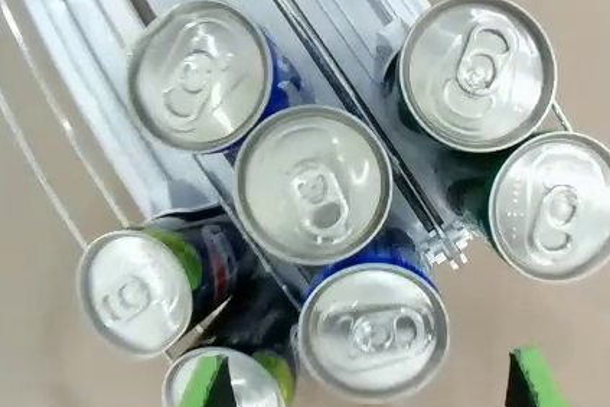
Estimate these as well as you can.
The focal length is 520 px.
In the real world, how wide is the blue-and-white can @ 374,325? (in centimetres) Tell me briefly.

The blue-and-white can @ 374,325 is approximately 5.3cm in width.

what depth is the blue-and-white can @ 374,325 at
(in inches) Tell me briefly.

Looking through the camera, the blue-and-white can @ 374,325 is about 6.8in away.

